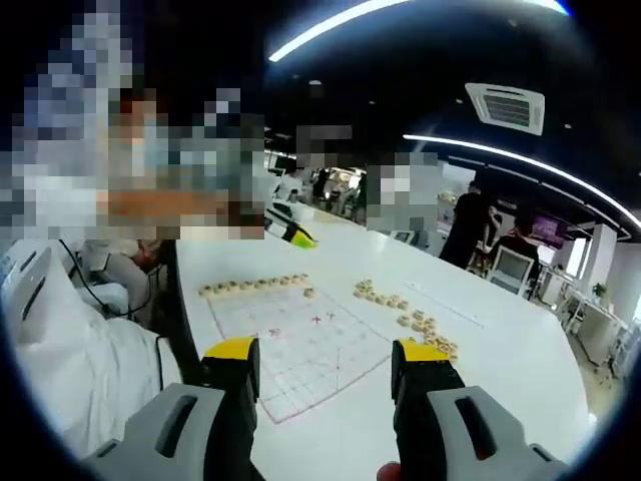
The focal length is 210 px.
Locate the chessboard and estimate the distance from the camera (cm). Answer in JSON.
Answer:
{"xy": [310, 346], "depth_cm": 29.9}

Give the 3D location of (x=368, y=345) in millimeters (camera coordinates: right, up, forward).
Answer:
(72, -177, 325)

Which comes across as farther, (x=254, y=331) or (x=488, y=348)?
(x=488, y=348)

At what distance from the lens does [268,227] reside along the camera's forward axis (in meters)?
0.382

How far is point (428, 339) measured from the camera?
1.133 feet

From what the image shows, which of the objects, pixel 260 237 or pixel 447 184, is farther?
pixel 447 184

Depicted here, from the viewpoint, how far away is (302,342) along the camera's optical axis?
0.995 feet

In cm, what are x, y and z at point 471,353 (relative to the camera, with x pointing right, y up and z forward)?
(30.4, -23.4, 31.7)

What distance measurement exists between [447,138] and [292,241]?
4.350 m

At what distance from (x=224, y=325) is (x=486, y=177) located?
19.359ft

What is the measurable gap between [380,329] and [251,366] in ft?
1.143

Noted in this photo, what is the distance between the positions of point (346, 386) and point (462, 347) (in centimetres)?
28.5

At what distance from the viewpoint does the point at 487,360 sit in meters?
0.291

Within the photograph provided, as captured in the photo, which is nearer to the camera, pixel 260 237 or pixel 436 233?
pixel 260 237

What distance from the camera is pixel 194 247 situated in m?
0.524

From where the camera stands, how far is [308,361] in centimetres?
26.6

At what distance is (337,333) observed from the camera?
1.126 ft

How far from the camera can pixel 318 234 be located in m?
0.977
